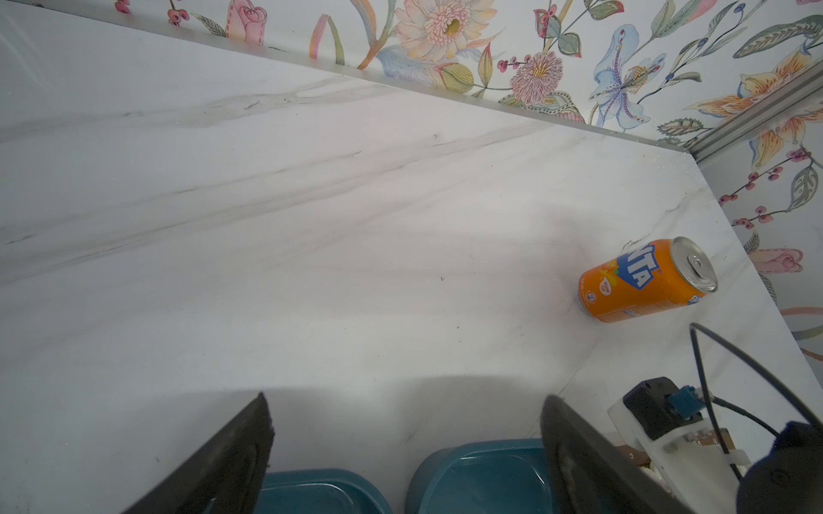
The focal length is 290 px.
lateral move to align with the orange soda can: Right: 25.0 cm.
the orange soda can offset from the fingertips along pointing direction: 17.5 cm.
